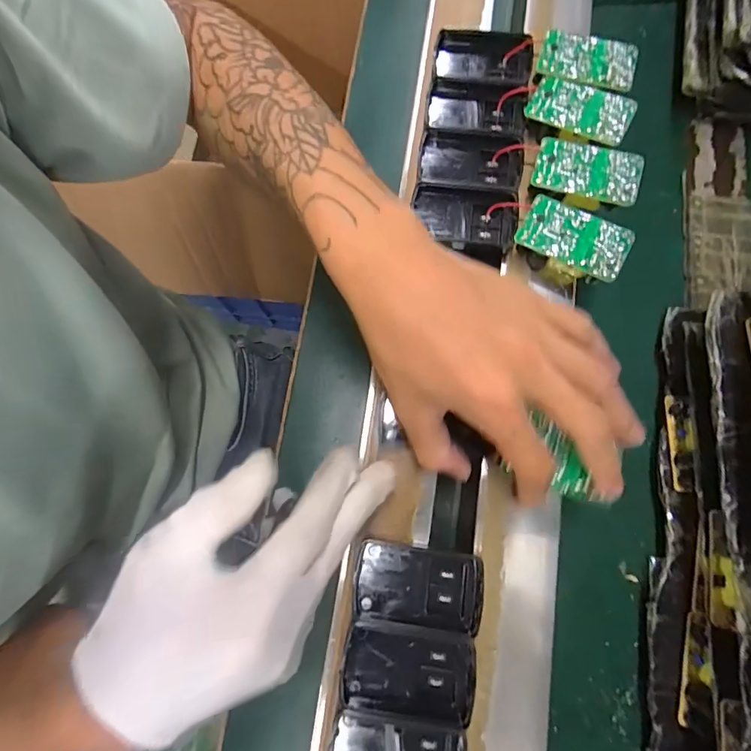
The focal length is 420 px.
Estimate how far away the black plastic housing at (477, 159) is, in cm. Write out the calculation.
Edge pixels: (419, 157), (523, 168)
Actual span: about 7.3 cm
Apparent span = sqrt((523 - 419)^2 + (168 - 157)^2) = 105 px
Depth = focal length * actual span / apparent span = 420 * 7.3 / 105 = 29.2 cm
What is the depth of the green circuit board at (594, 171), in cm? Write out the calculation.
Edge pixels: (535, 160), (641, 183)
Actual span: about 7.0 cm
Apparent span = sqrt((641 - 535)^2 + (183 - 160)^2) = 108 px
Depth = focal length * actual span / apparent span = 420 * 7.0 / 108 = 27.2 cm
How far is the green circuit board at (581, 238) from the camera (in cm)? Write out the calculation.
Edge pixels: (522, 220), (625, 262)
Actual span: about 7.0 cm
Apparent span = sqrt((625 - 522)^2 + (262 - 220)^2) = 111 px
Depth = focal length * actual span / apparent span = 420 * 7.0 / 111 = 26.5 cm
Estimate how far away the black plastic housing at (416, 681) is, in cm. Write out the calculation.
Edge pixels: (344, 660), (475, 685)
Actual span: about 7.1 cm
Apparent span = sqrt((475 - 344)^2 + (685 - 660)^2) = 133 px
Depth = focal length * actual span / apparent span = 420 * 7.1 / 133 = 22.4 cm
